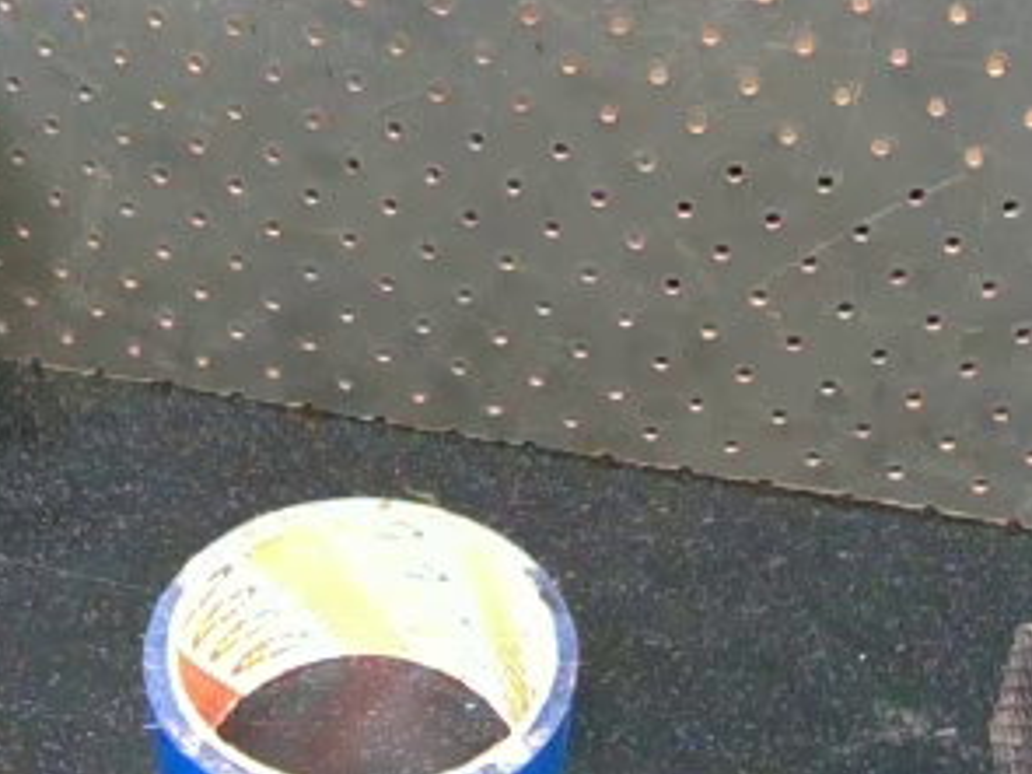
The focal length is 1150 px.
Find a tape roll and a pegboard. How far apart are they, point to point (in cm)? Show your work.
Tape roll: at (351, 597), depth ≈ 28.7 cm
Pegboard: at (911, 117), depth ≈ 31.6 cm
Gap in the image plane ≈ 19.6 cm
Depth gap = 31.6 − 28.7 = 2.9 cm
Straight-line distance = √(gap in the image plane² + depth gap²) = √(19.6² + 2.9²) = 19.8 cm
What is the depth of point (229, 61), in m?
0.356
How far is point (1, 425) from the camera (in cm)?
38.5
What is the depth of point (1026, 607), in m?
0.330
